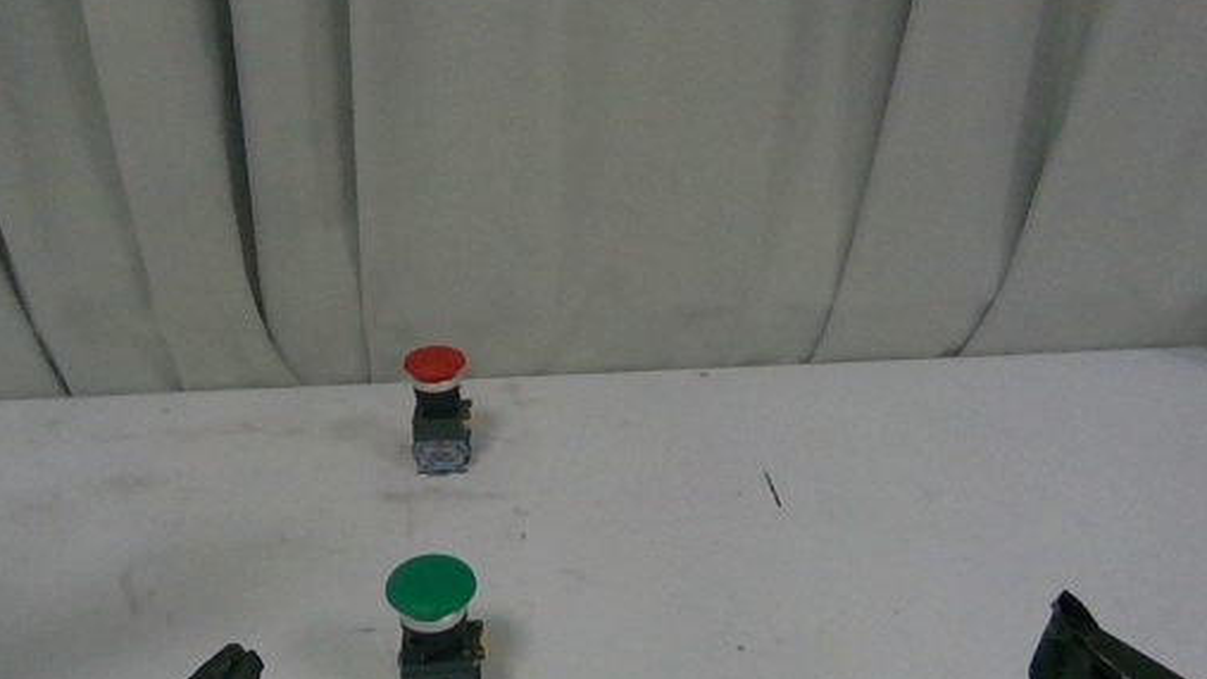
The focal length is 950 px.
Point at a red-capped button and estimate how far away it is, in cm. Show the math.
Location: (436, 363)
Edge pixels: (405, 364), (465, 364)
Span in the image = 465 - 405 = 60 px
Physical span ≈ 3.6 cm
Depth = focal length × physical span / span in the image = 950 × 3.6 / 60 = 57.0 cm
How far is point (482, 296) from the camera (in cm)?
66.9
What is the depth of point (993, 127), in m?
0.614
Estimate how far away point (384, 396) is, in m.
0.699
